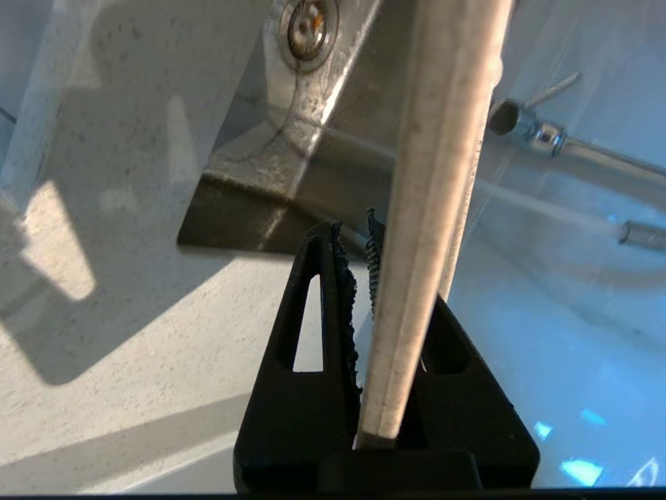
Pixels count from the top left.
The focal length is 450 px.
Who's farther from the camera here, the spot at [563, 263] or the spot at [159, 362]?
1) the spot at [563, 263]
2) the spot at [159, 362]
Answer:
1
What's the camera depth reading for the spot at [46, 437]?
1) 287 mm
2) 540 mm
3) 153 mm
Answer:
1
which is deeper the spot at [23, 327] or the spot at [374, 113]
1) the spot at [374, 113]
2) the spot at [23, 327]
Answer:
1
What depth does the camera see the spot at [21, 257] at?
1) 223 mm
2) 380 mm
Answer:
1
